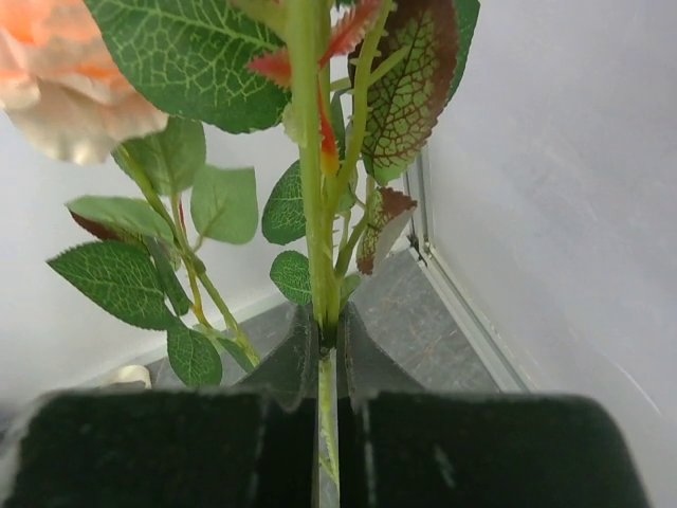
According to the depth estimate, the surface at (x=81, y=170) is 429 mm from the camera.
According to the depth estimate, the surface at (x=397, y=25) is 90 mm from the camera.
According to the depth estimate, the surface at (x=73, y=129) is 117 mm from the camera.
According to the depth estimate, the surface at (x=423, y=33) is 91 mm from the camera.
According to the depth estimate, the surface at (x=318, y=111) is 87 mm from the camera.
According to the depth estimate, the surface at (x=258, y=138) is 475 mm from the camera.
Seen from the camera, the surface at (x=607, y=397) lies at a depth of 381 mm.
